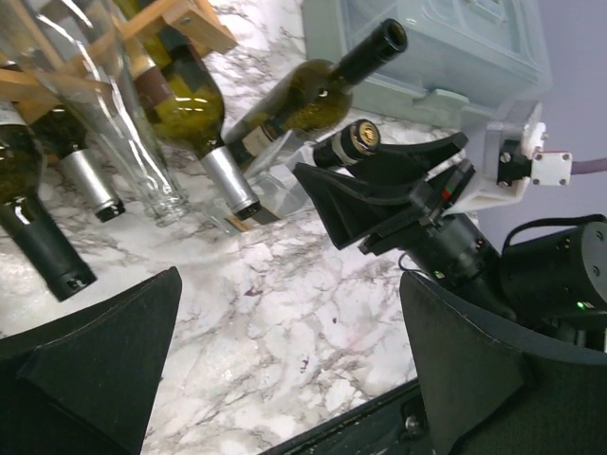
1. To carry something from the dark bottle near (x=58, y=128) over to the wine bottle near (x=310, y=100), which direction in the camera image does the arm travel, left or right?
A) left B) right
B)
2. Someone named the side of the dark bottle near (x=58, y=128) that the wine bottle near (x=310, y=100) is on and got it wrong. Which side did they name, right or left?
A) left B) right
A)
